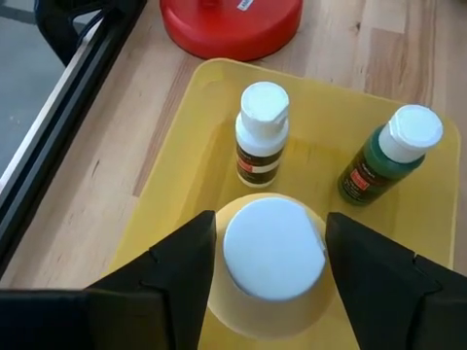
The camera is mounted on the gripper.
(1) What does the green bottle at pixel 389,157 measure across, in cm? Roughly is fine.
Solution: 3 centimeters
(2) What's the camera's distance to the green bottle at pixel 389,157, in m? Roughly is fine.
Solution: 0.18 meters
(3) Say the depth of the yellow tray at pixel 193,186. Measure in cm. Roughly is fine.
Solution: 26 centimeters
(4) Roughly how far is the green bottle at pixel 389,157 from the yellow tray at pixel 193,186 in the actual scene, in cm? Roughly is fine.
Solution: 15 centimeters
